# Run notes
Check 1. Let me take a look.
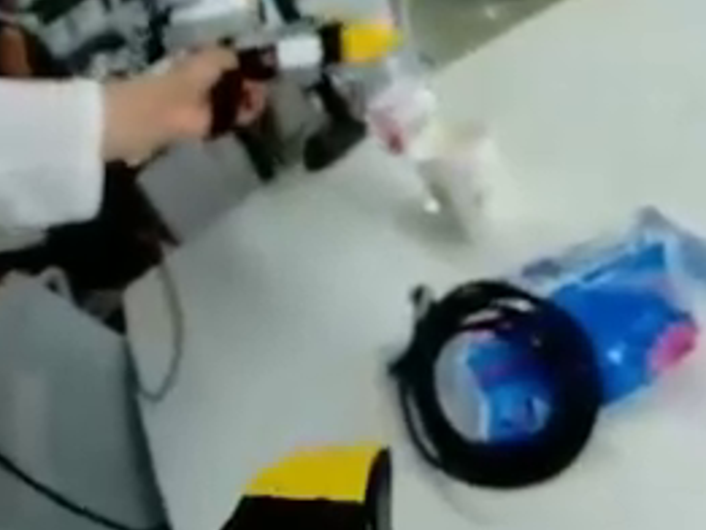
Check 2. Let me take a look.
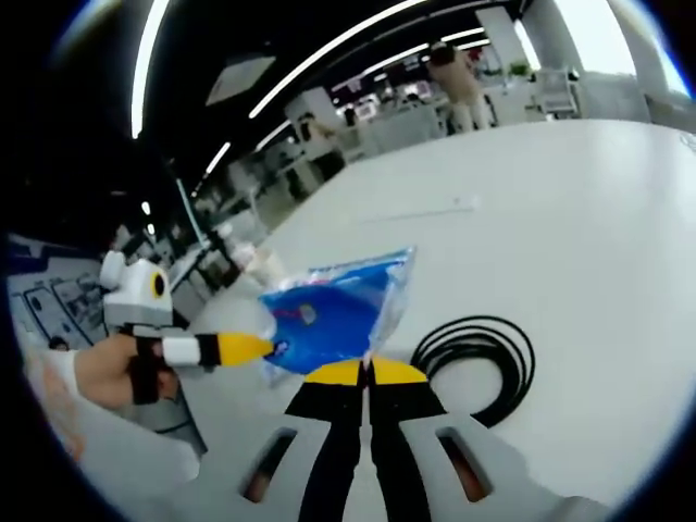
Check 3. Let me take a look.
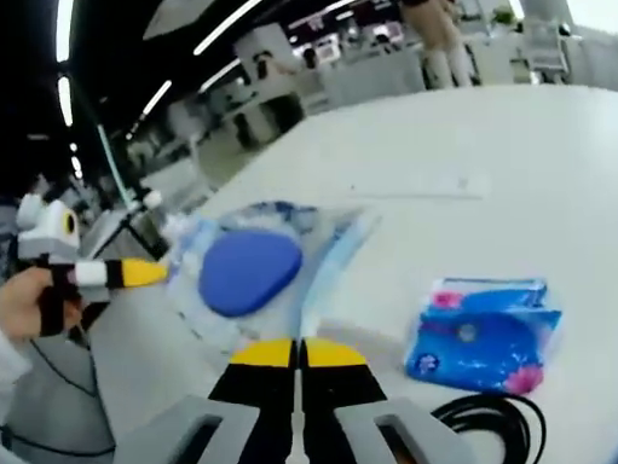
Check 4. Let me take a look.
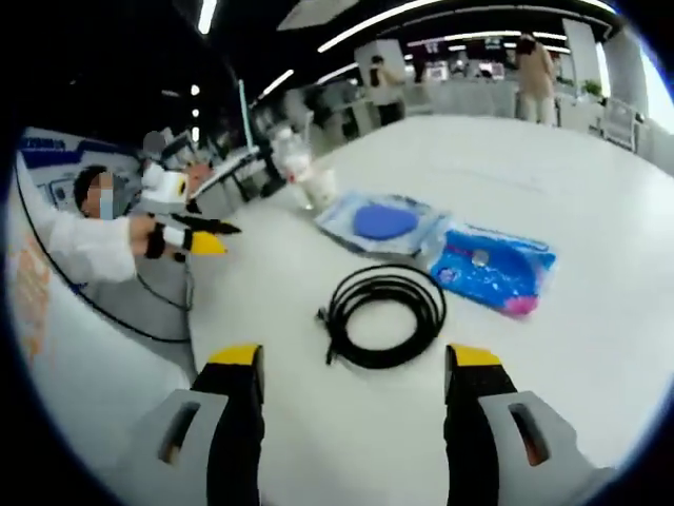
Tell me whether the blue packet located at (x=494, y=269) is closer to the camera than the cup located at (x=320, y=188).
Yes
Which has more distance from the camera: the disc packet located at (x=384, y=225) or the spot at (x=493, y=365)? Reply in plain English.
the disc packet located at (x=384, y=225)
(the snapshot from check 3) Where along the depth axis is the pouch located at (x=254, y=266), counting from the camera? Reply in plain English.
0.178 m from the camera.
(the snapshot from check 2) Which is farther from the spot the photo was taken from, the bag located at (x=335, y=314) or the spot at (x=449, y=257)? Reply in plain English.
That's the spot at (x=449, y=257).
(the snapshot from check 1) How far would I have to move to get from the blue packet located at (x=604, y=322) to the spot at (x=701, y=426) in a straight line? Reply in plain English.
0.076 m or so.
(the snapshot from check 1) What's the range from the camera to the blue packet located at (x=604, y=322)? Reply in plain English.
About 0.280 m from the camera.
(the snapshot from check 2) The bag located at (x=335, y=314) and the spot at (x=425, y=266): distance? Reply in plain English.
Roughly 0.206 m in a straight line.
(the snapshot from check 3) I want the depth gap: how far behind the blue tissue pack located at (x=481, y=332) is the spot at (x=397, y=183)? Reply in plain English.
Roughly 0.242 m farther from the camera.
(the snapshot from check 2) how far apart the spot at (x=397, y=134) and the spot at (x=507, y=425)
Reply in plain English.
They're about 1.177 m apart.
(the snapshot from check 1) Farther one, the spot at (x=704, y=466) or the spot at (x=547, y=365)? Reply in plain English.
The more distant is the spot at (x=547, y=365).
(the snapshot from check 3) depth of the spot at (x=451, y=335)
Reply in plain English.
It's about 0.183 m away.
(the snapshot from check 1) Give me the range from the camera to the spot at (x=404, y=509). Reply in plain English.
Estimated at 0.302 m.
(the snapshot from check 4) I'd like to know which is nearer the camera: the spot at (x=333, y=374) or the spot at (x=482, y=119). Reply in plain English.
The spot at (x=333, y=374) is closer.
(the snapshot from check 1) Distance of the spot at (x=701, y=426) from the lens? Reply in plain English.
Roughly 0.241 m.
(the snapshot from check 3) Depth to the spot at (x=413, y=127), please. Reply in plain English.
Looks like 0.550 m.
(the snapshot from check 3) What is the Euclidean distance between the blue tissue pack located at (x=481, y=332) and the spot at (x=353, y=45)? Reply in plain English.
Somewhere around 3.584 m.
